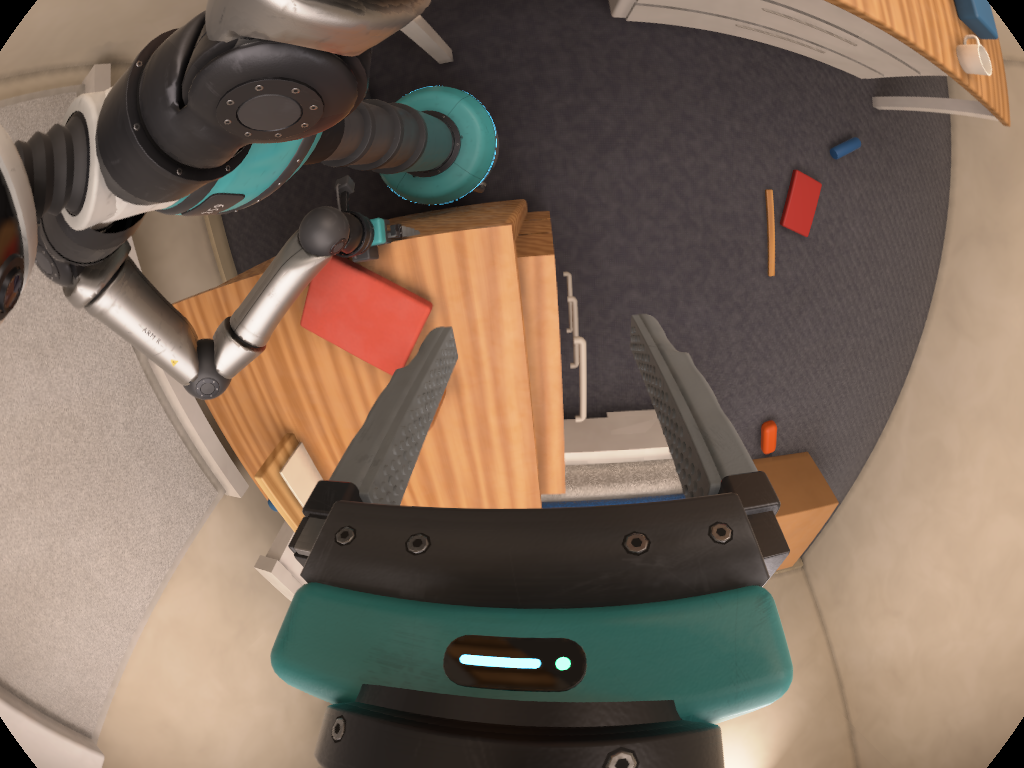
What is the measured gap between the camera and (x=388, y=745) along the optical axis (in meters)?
0.023

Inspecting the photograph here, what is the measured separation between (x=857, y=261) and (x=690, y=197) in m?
0.997

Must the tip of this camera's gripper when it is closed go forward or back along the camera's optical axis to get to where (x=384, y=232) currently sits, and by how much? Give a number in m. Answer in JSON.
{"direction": "forward", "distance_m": 0.340}

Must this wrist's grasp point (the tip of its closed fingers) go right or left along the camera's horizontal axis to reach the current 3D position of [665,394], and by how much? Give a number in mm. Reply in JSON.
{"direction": "right", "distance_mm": 34}

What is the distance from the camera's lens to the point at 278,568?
1063 mm

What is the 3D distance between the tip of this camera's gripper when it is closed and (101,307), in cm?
47.5

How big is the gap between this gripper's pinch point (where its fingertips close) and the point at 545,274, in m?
0.493

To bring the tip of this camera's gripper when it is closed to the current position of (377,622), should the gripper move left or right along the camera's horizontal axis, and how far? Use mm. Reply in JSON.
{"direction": "left", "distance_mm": 34}

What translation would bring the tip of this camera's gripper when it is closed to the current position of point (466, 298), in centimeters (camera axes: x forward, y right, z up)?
(41.4, -8.7, 11.6)

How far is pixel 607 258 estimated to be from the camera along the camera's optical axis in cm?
134.8

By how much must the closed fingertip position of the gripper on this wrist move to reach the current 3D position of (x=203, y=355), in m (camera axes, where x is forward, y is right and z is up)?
(0.213, -0.436, 0.017)

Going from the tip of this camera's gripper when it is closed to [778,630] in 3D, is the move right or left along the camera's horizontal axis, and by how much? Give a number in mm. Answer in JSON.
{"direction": "right", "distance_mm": 25}

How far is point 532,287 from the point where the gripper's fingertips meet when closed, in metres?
0.500

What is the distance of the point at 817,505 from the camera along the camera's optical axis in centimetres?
145.7

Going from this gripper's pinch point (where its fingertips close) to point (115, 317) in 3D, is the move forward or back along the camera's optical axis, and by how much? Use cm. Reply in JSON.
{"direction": "forward", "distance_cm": 7.2}

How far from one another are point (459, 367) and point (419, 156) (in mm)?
446

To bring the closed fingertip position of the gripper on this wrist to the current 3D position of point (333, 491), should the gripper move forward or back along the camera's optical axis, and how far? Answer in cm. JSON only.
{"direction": "back", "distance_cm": 8.6}

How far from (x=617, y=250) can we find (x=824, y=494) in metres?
1.797

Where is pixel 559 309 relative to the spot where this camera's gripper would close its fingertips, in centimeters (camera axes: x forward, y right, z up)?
(131.9, 18.2, 28.5)

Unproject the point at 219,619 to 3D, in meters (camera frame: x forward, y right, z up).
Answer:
(1.120, -1.420, -1.143)
